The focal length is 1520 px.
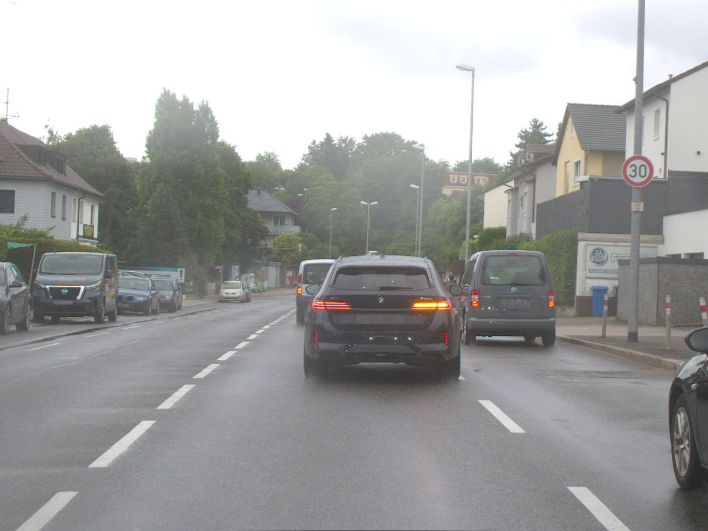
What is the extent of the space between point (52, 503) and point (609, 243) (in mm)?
45793

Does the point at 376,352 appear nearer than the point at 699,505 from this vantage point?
No

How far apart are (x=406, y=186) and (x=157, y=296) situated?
39688mm

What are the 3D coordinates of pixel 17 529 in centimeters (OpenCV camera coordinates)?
(-179, 139, 808)

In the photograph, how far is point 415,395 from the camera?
55.2 ft

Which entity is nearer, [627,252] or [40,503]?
[40,503]

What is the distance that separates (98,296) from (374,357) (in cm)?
2403

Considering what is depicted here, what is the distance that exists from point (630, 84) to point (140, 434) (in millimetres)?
17878

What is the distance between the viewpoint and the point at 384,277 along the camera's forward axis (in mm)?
17177

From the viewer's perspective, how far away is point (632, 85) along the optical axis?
28.1 meters

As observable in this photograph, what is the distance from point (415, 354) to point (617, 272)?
37252 mm

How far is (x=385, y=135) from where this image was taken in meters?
17.1

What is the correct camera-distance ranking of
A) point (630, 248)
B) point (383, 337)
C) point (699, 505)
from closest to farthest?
1. point (699, 505)
2. point (383, 337)
3. point (630, 248)

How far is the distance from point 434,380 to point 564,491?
863 centimetres

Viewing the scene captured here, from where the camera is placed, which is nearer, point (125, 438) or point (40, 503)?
point (40, 503)

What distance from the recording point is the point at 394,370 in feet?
56.2

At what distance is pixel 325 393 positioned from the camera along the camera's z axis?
17.1 metres

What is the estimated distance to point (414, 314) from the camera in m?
17.2

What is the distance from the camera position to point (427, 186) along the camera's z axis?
56.6 ft

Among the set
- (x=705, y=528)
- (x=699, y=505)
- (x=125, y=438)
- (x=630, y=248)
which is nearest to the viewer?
(x=705, y=528)

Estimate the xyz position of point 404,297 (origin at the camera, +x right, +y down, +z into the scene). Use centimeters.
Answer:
(57, 36, 1719)

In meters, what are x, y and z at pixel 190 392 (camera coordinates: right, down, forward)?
(-1.74, 1.34, 16.14)

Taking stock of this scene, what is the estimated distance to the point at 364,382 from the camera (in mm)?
17256
